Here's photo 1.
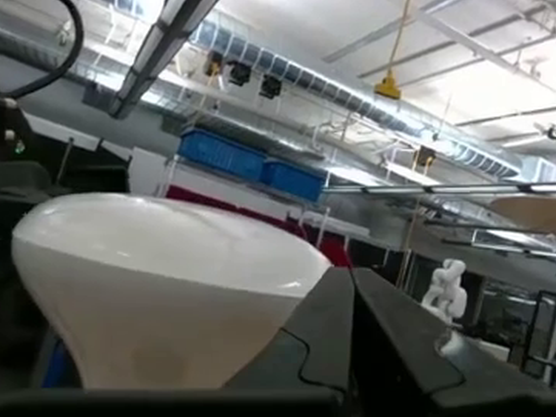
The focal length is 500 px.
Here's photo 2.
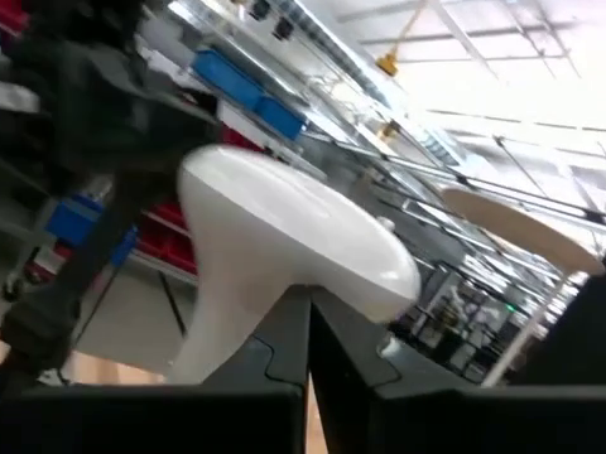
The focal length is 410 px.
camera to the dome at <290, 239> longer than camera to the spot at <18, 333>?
no
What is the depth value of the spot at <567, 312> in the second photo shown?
1.24 meters
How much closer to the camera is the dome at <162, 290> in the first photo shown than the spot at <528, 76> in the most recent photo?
3.09 meters
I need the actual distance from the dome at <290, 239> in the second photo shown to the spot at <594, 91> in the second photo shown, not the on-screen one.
3.67 meters
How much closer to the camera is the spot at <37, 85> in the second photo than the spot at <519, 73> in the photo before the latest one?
3.19 meters
